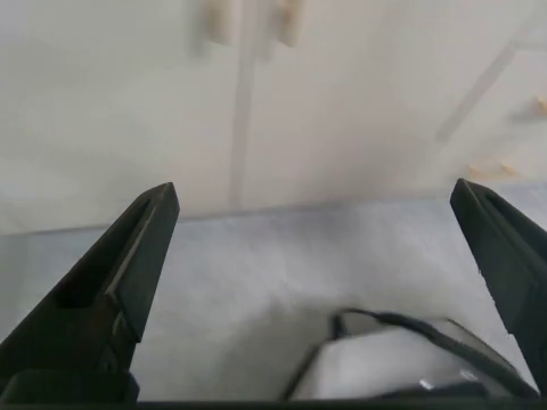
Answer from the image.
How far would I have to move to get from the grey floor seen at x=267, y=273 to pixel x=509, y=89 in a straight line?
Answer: approx. 60.8 cm
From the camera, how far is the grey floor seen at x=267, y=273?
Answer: approx. 86.5 cm
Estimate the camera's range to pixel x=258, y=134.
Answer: approx. 57.5 cm
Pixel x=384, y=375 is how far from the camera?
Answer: approx. 58.1 cm
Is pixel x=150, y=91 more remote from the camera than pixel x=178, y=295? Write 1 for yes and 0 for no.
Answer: 0
